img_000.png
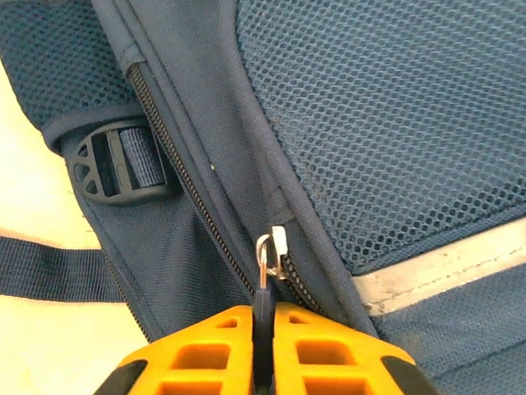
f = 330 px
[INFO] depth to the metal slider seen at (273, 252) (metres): 0.09
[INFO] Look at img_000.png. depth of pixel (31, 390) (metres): 0.14
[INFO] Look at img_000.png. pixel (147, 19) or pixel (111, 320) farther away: pixel (111, 320)
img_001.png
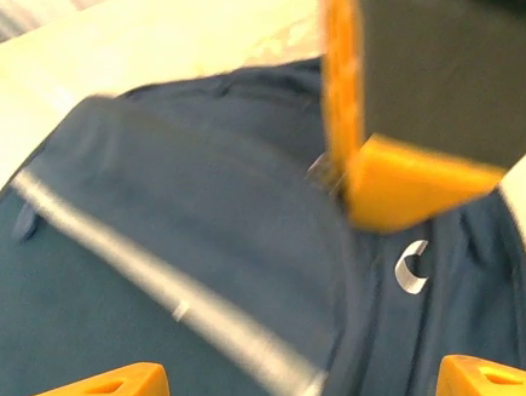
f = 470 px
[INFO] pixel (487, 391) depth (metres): 0.07
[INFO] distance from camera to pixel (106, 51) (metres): 0.49
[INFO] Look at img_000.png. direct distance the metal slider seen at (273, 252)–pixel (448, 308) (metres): 0.04
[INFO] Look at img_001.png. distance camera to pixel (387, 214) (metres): 0.13
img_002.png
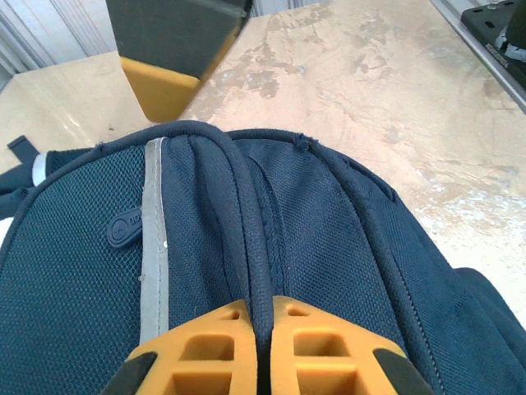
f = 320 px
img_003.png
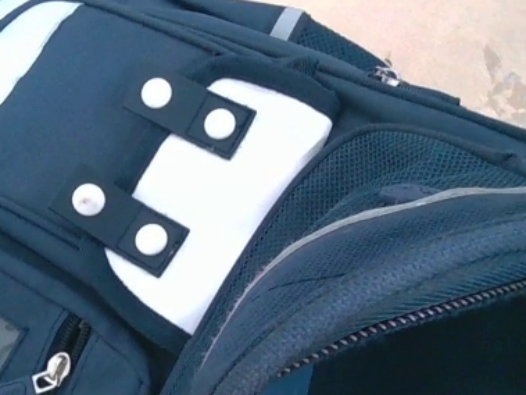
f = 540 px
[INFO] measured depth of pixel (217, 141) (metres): 0.25
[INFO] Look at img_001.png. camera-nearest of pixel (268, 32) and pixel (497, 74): pixel (497, 74)
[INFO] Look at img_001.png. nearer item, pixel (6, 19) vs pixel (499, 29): pixel (499, 29)
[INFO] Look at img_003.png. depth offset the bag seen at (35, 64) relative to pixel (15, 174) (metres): 0.05
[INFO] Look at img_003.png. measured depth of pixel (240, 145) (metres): 0.25
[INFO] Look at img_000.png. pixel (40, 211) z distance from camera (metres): 0.16
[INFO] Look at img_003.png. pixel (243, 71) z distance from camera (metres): 0.27
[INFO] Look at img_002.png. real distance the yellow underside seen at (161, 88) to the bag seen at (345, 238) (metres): 0.11
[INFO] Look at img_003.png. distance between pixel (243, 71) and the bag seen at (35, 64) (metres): 0.11
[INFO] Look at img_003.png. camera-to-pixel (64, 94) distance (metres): 0.27
